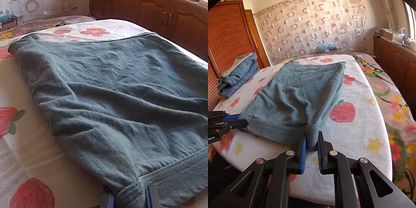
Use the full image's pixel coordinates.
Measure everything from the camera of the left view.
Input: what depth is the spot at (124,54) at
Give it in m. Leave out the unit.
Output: 0.294
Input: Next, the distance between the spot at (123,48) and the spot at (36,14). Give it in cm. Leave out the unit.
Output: 189.3
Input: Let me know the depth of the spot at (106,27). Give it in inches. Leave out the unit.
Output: 16.5
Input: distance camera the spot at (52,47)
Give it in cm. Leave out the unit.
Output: 29.1
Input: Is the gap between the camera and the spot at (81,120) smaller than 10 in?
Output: yes
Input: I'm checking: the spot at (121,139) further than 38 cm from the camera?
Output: no
